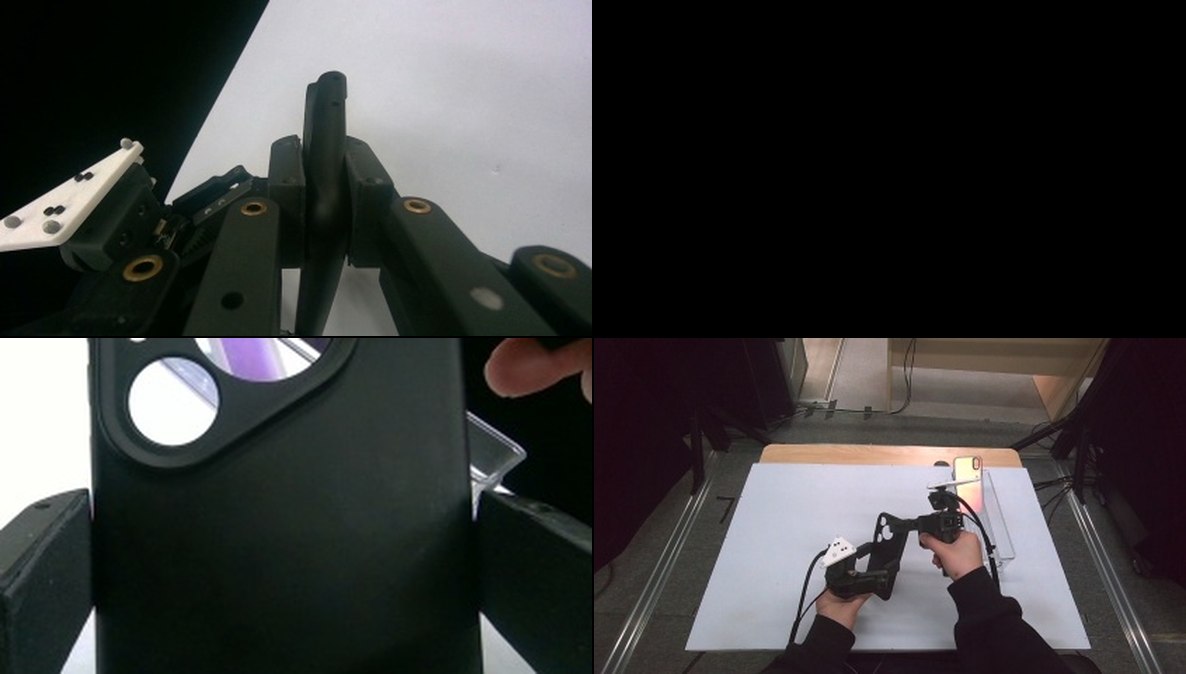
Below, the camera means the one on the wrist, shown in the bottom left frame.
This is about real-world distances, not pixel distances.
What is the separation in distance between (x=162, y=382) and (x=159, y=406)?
0.037m

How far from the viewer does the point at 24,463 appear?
218 mm

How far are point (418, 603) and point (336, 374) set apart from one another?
4.7 centimetres

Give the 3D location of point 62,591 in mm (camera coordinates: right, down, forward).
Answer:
(-40, 15, 76)

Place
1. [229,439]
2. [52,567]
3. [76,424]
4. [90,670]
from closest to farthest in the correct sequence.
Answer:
[52,567] < [229,439] < [90,670] < [76,424]

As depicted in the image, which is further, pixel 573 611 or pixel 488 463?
pixel 488 463

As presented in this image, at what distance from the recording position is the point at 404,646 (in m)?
0.089

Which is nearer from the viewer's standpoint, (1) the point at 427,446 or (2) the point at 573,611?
(2) the point at 573,611

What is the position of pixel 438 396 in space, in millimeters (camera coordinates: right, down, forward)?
(28, -22, 99)

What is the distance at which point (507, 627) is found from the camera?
0.089m

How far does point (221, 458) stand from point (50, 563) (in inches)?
1.47

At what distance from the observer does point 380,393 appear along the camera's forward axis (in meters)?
0.098

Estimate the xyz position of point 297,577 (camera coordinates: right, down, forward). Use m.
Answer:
(0.000, 0.013, 0.091)

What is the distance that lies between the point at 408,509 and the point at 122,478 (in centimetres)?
5.7

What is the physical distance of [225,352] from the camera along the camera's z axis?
0.345 m

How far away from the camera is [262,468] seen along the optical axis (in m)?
0.094

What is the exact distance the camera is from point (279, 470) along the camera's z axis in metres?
0.094

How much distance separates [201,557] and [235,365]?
0.285 m

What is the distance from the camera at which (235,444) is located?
0.093 m

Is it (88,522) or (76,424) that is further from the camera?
(76,424)

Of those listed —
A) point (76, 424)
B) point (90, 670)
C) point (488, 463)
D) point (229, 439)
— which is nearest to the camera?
point (229, 439)

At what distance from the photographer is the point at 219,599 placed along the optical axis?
0.089 m

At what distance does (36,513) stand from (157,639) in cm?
3.3
